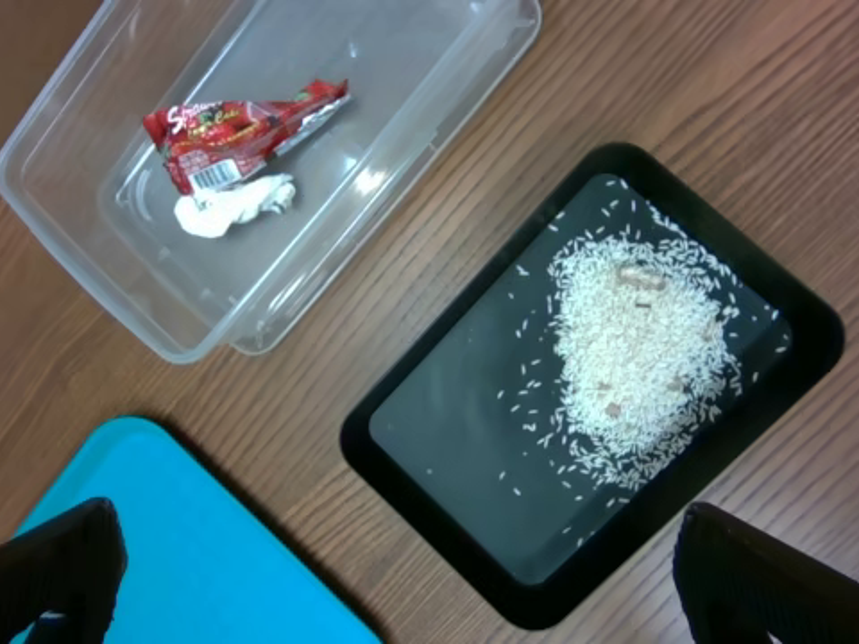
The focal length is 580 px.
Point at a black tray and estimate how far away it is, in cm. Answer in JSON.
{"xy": [428, 446], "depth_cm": 41.8}
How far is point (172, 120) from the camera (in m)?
0.366
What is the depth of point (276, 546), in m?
0.440
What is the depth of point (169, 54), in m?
0.402
